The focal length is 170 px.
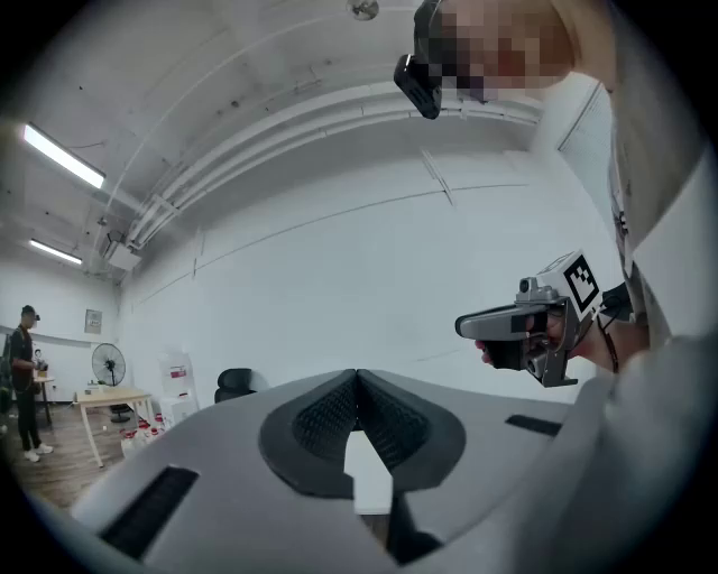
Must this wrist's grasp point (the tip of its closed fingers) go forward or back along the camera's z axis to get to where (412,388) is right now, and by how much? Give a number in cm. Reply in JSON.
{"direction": "back", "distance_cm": 3.3}

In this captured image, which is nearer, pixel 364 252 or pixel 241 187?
pixel 364 252

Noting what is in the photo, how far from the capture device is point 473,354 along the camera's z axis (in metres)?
0.818

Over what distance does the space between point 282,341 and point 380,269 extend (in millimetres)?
798

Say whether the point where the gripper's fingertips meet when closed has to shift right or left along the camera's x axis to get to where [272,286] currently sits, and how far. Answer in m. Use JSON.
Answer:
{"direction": "left", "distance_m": 0.632}

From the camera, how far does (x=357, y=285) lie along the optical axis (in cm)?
103.0

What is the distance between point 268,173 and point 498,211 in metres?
2.140

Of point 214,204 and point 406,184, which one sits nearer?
point 406,184

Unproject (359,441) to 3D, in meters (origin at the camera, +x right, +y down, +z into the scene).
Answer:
(0.006, 0.917, 0.789)

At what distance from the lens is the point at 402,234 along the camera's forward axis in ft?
3.463

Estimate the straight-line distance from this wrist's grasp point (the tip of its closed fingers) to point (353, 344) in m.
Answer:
0.895

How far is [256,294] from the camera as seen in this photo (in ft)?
3.791

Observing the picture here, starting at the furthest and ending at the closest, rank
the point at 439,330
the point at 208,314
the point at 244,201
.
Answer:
the point at 244,201 → the point at 208,314 → the point at 439,330

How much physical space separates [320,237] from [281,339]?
0.754m

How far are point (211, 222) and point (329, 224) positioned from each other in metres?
1.497

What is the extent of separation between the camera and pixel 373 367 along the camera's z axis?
0.907 m

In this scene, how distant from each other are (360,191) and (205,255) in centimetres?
164.8

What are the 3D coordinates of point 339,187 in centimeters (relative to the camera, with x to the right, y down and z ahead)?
(-15.5, -79.1, 124.5)

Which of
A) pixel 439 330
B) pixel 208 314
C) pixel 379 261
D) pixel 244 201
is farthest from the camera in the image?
pixel 244 201

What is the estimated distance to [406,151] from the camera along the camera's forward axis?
4.077 feet

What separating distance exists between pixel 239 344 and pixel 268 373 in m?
0.339

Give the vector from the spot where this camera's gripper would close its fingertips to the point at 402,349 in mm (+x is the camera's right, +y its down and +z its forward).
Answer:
(237, 304, 793)

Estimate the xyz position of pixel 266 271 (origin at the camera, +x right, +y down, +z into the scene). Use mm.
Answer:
(-694, -106, 1181)

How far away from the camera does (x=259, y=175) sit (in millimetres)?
1495

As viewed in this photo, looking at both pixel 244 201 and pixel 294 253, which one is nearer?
pixel 294 253

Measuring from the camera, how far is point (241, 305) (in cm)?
116.1

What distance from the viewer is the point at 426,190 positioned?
1111 mm
